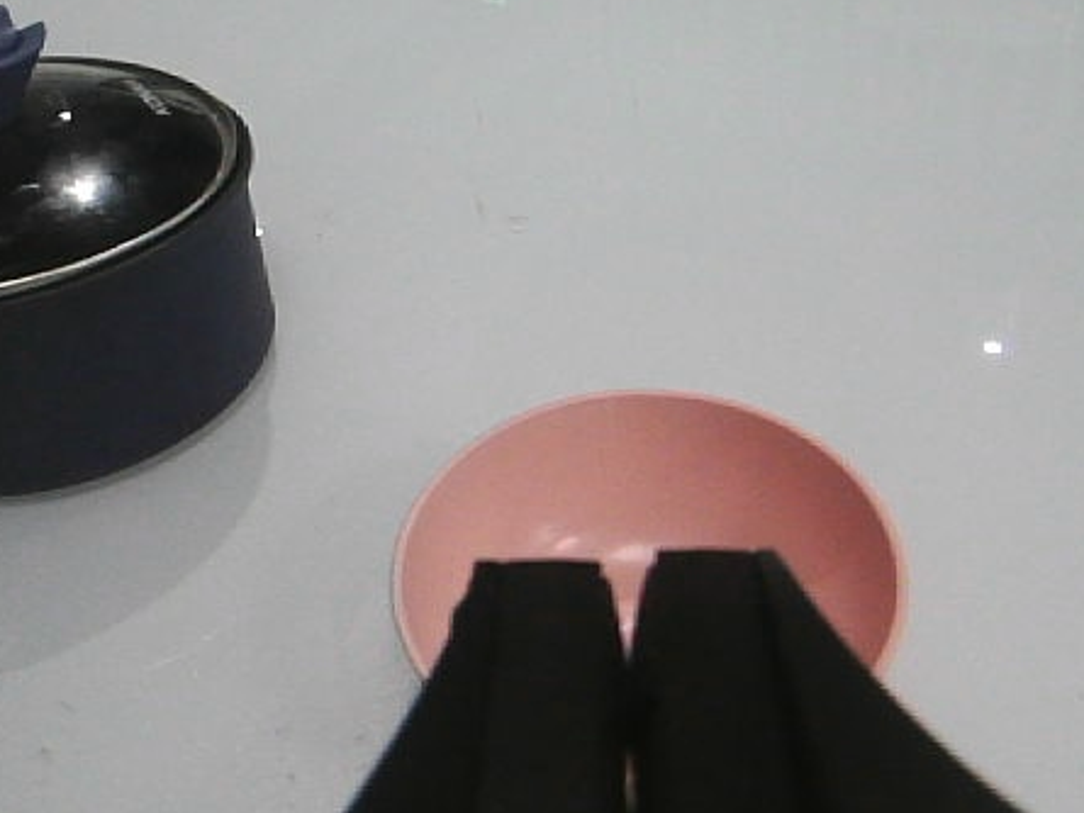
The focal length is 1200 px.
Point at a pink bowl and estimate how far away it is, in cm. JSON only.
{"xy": [615, 478], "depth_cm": 37.6}
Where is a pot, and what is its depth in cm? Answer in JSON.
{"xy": [52, 295], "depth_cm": 37.0}
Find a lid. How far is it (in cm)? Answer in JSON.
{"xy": [115, 149], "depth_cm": 42.7}
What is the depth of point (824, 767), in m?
0.080
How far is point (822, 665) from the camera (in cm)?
9.2
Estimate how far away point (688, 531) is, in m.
0.375
